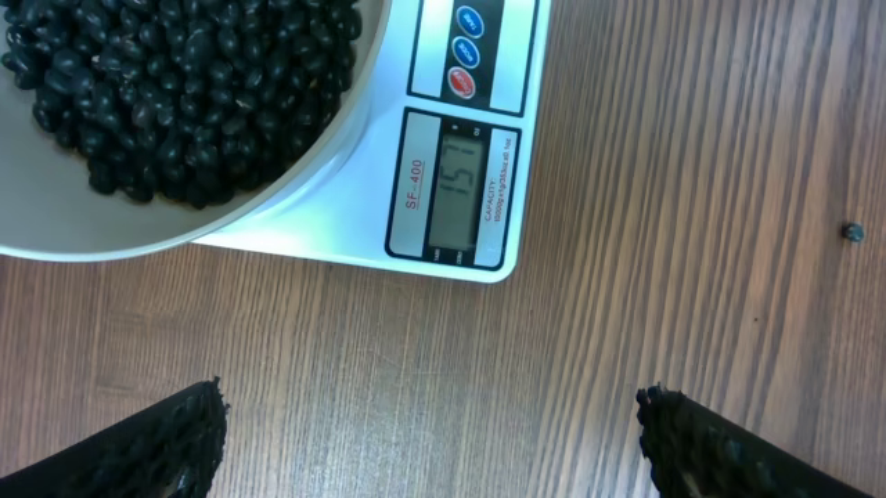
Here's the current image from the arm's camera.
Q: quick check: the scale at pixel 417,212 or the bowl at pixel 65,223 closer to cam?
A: The bowl.
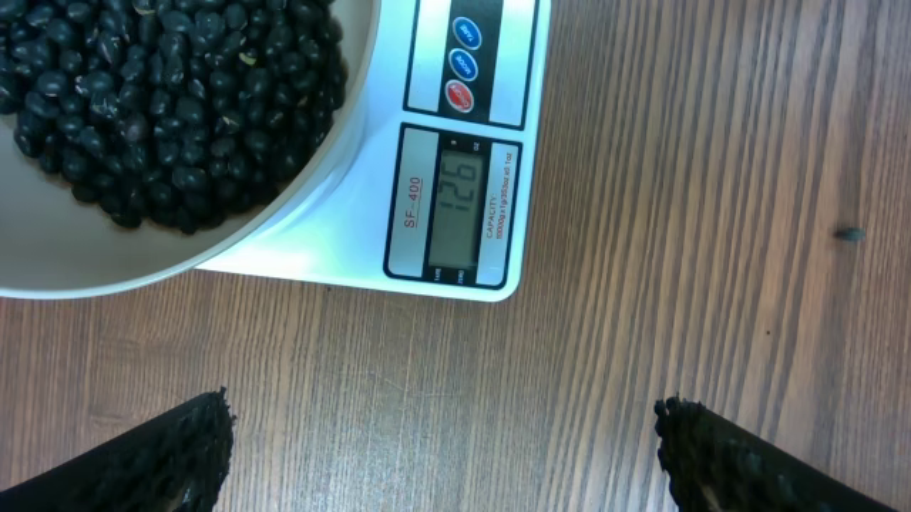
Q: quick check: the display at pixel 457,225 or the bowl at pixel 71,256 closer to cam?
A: The bowl.
